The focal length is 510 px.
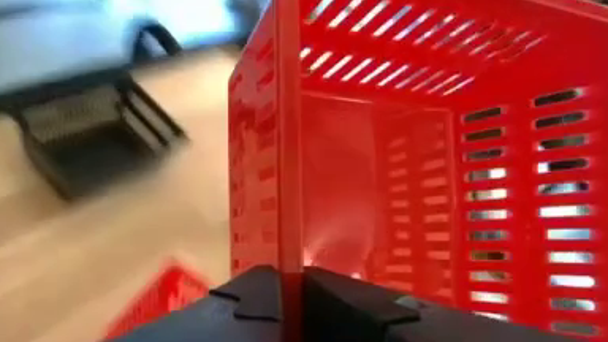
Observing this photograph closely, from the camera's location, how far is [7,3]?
6.554 feet

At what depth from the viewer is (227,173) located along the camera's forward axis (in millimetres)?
645

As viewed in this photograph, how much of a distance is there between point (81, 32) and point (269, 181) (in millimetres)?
2289

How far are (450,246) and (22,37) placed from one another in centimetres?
214.2

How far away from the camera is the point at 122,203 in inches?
21.03

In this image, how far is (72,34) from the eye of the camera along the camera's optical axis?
207.1cm

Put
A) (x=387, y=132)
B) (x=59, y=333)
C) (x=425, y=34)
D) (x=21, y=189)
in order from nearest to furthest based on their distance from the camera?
(x=425, y=34) → (x=387, y=132) → (x=59, y=333) → (x=21, y=189)

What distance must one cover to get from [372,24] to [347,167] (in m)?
0.05

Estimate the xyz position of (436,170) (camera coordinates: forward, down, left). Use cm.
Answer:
(19.7, 0.0, -4.8)

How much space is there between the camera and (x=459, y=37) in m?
0.17

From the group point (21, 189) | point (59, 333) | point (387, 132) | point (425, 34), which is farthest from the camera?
point (21, 189)

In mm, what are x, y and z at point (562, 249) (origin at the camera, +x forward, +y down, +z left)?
(165, 24, -78)

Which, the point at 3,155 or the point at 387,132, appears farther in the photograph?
the point at 3,155

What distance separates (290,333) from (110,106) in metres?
0.58

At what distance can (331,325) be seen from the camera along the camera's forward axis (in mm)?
75

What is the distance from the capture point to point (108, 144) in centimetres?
58.6

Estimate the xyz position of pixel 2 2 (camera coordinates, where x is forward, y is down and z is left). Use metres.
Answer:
(1.990, -0.692, 1.231)

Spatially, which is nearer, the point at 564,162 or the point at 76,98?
the point at 564,162

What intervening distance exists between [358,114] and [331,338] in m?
0.13

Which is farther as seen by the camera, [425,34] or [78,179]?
[78,179]

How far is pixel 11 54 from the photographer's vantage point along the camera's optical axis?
5.964 feet

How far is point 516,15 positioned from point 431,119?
0.05m

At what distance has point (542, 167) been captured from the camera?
0.18 meters
